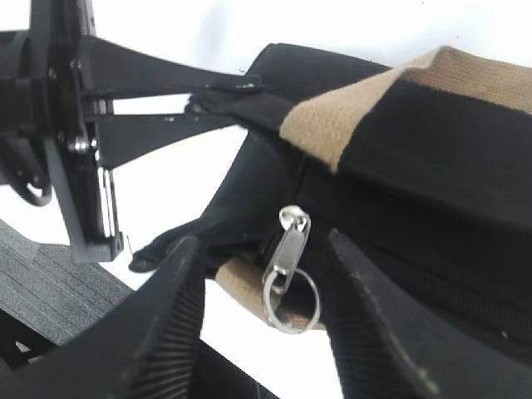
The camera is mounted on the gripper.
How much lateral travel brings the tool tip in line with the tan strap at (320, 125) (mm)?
right by 22
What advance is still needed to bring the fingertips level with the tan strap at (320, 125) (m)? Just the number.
0.044
